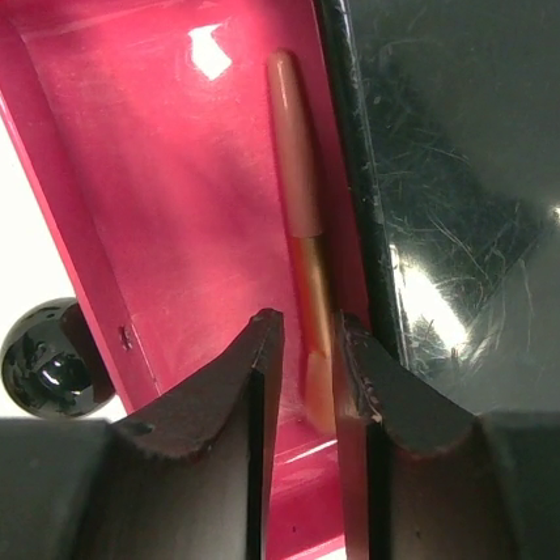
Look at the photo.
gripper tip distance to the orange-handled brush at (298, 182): 4 centimetres
